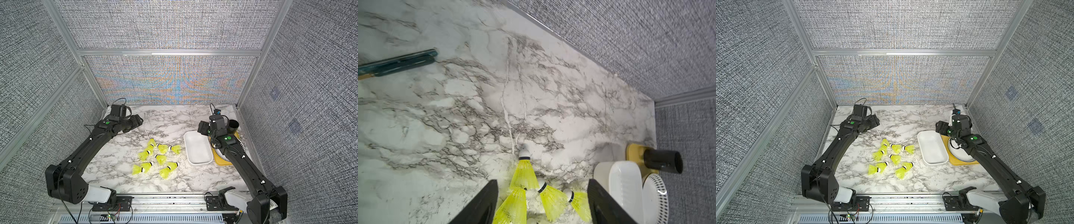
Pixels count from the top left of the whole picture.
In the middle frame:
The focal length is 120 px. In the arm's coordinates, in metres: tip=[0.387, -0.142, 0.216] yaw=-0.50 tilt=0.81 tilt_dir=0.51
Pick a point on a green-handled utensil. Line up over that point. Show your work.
Green-handled utensil: at (396, 64)
Going straight down, the gripper lands at: (494, 155)
Gap right in the picture ≈ -0.167 m
Gap up in the picture ≈ 0.149 m
Picture right, in the arm's axes = (cos(yaw), sin(yaw)) = (cos(-0.50), sin(-0.50)) = (0.878, -0.479)
Picture up, in the arm's axes = (-sin(yaw), cos(yaw)) = (0.479, 0.878)
Move = gap right · picture right + gap up · picture up = -0.167 · (0.878, -0.479) + 0.149 · (0.479, 0.878) = (-0.075, 0.211) m
Goal = tip + move = (0.387, -0.142) + (-0.075, 0.211) = (0.312, 0.069) m
Length of the move = √((-0.075)² + 0.211²) = 0.224 m
Lined up before the move (within 0.02 m)? 0.224 ≥ 0.02, so no
